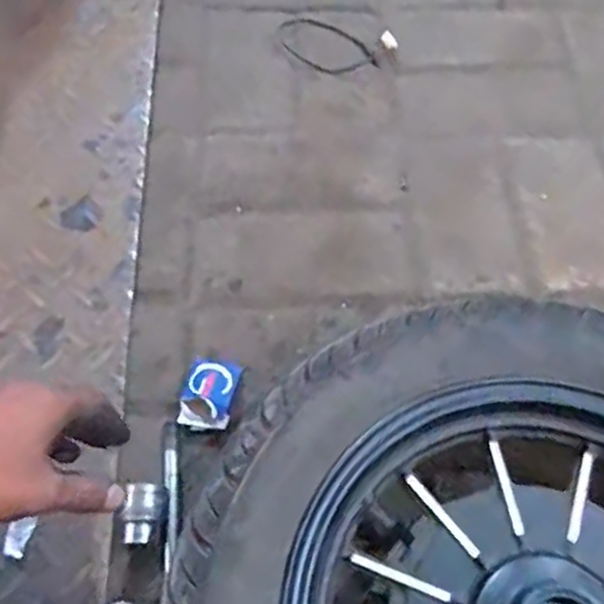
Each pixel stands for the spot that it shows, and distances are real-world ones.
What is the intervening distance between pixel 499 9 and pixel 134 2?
0.440 meters

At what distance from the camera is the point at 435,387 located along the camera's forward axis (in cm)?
45.1

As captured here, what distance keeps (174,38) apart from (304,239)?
0.327 metres

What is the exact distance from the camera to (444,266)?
63.0 cm

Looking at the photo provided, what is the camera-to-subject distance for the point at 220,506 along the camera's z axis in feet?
1.372

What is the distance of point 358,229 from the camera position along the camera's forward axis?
26.04 inches

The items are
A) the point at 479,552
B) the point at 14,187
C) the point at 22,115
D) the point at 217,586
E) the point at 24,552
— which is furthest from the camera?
the point at 22,115

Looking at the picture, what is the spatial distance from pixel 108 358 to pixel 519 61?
0.566 meters

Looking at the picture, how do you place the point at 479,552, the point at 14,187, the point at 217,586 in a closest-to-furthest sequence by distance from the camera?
the point at 217,586 → the point at 479,552 → the point at 14,187

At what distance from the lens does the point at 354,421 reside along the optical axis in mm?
443

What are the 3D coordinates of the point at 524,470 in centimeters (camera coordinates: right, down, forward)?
(16.5, 12.5, 49.8)

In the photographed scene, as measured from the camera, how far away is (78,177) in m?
0.677

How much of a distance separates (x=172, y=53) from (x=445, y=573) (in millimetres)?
631

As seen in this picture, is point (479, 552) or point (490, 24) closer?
point (479, 552)

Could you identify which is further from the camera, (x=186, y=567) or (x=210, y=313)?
(x=210, y=313)

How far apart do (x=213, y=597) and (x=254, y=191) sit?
41.0 cm

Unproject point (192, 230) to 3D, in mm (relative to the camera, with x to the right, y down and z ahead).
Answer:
(-106, -70, 654)

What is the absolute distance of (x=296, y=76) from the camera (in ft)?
2.579

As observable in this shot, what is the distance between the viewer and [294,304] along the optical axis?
2.011ft

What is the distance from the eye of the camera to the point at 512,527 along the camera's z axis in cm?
44.6

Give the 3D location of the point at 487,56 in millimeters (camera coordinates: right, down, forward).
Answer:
(216, -285, 784)

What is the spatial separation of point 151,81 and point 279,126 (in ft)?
0.502

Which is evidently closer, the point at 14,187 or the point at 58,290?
the point at 58,290
